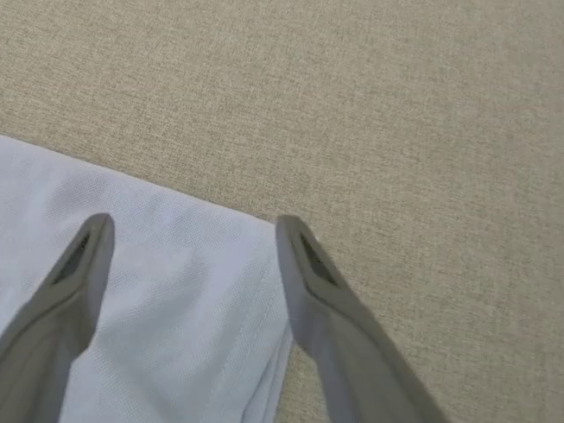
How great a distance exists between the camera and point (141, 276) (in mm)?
185

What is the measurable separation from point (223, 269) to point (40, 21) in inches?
7.05

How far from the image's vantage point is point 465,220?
230 mm

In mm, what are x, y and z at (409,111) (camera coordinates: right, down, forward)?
(69, -55, 247)

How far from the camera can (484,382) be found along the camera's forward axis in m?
0.206

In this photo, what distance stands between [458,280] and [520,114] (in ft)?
0.367

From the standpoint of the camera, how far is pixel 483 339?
0.696 feet

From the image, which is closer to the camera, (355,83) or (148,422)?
(148,422)

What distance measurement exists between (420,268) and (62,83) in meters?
0.202

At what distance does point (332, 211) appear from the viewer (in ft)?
0.708

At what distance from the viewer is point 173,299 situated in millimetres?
186

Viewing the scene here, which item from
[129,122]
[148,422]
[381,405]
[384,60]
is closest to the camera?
[381,405]

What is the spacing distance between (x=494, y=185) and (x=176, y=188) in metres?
0.163

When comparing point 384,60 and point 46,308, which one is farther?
point 384,60

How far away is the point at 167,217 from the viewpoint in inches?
7.68

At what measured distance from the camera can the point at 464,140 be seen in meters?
0.249

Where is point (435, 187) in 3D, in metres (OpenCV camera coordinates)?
(0.076, -0.013, 0.233)

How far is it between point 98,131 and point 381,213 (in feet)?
0.479

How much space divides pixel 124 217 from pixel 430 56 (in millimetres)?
203

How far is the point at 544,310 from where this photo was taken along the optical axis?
22.4cm

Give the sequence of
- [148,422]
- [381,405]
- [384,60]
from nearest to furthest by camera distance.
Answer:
[381,405], [148,422], [384,60]

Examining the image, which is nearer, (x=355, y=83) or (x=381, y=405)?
(x=381, y=405)

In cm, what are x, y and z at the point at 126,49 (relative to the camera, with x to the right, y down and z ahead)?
(-8.6, -9.1, 22.3)
